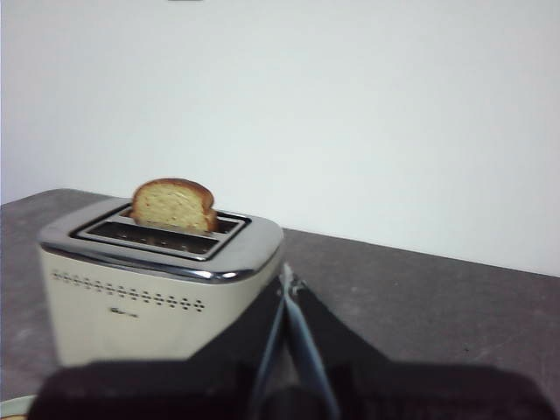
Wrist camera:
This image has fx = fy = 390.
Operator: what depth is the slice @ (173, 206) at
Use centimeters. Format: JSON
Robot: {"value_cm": 46.2}
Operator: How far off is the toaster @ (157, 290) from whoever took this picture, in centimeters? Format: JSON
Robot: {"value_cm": 36.9}
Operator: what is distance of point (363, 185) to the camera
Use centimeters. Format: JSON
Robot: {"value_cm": 80.5}
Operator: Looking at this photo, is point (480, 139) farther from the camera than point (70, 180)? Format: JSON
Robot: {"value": false}
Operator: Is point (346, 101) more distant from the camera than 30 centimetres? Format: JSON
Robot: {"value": true}
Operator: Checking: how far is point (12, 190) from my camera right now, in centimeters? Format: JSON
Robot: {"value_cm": 107.5}
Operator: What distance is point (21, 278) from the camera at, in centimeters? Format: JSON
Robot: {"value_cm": 65.3}
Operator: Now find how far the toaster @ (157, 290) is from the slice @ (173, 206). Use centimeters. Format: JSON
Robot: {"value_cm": 12.2}
